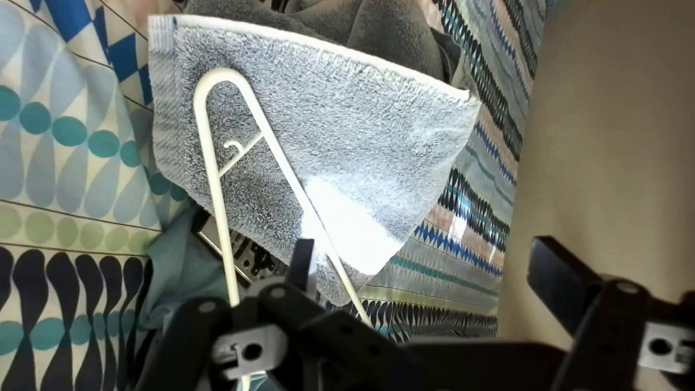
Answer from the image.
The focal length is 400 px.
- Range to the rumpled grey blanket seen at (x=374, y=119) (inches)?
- About 11.6 in from the camera.
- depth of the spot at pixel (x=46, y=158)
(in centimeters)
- Somewhere near 22.4 cm.
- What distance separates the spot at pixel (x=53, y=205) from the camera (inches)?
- Its depth is about 9.0 in.
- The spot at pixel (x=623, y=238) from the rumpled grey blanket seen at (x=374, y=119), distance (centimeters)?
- My estimate is 141.6 cm.
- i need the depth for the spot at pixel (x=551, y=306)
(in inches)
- About 5.7 in.
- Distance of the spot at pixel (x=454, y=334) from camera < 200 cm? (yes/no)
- yes
